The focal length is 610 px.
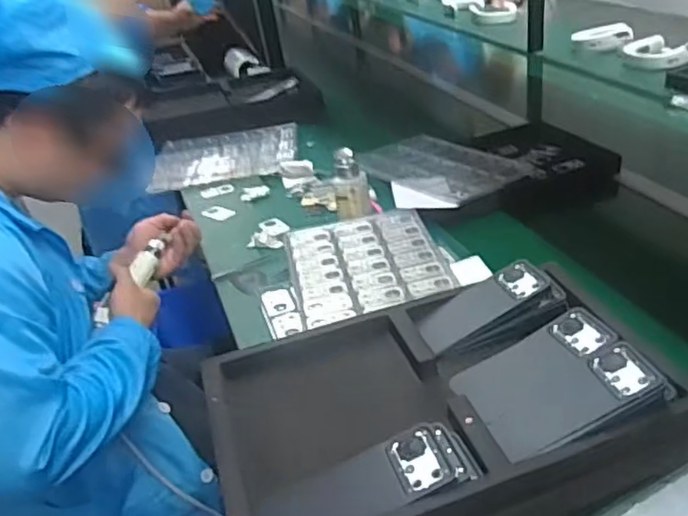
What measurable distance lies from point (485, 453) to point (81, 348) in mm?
645

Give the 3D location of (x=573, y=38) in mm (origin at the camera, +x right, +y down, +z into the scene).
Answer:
(816, -758, 2178)

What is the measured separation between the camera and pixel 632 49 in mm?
2025

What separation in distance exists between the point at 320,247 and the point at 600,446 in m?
0.65

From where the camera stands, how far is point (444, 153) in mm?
1332

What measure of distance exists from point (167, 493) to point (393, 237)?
0.54 metres

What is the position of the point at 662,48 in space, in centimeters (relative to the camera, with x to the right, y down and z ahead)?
(104.2, -67.8, 196.1)

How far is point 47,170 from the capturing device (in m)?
0.91

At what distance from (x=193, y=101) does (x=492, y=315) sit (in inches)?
55.22

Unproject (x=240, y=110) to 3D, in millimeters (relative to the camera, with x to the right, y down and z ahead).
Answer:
(-249, -372, 1805)

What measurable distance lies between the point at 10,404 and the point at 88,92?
1.347ft

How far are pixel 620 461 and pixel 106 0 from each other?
1.85m

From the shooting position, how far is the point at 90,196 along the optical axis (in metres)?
0.99

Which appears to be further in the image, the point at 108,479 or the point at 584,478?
the point at 108,479

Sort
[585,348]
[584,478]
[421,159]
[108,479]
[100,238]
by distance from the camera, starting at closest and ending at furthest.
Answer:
[584,478] → [585,348] → [108,479] → [100,238] → [421,159]

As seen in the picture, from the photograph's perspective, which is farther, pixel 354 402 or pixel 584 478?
pixel 354 402

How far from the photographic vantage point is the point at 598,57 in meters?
2.15

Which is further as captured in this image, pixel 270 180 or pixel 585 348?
pixel 270 180

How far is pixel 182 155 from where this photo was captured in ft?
5.31

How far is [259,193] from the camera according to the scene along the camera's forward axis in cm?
136.7

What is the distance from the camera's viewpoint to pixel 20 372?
29.27 inches

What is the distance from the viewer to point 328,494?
49.1cm

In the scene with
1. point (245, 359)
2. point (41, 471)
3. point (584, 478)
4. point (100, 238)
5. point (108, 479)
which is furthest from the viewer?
point (100, 238)
